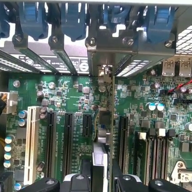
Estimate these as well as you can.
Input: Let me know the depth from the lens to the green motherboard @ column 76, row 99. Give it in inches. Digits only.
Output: 8.1
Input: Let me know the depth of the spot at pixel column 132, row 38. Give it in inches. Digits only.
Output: 3.8
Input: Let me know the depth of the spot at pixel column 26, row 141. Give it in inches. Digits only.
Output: 7.6
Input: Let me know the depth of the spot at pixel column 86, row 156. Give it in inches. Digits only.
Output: 8.1
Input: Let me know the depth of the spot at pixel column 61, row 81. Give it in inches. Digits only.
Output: 8.1
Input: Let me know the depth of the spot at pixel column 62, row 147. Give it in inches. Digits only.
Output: 8.0
